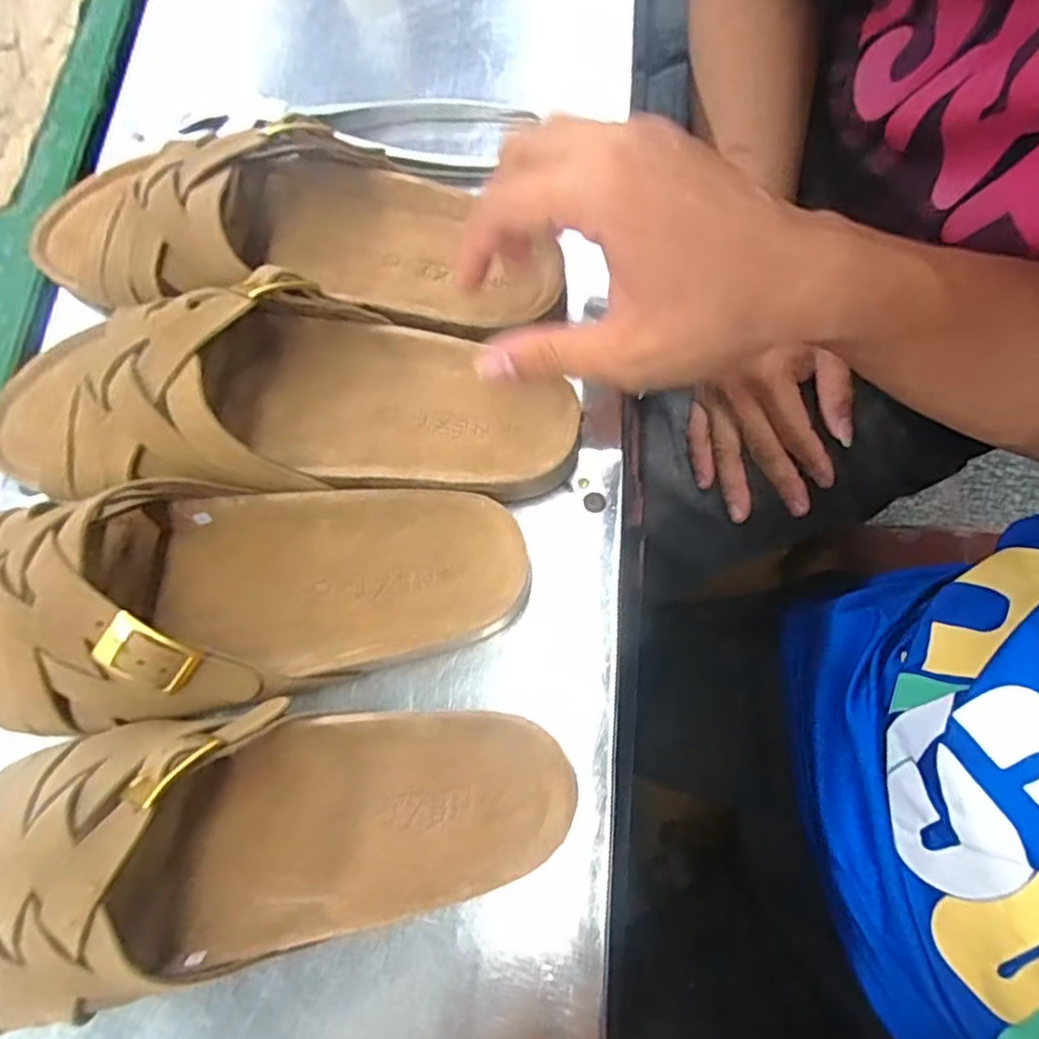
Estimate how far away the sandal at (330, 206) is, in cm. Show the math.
Edge pixels: (31, 239), (556, 242)
True span ≈ 25.7 cm
Apparent span = √((556 - 31)² + (242 - 239)²) = 525 px
Focal length ≈ 670 px
Distance = focal length · true span / apparent span = 670 · 25.7 / 525 = 32.8 cm
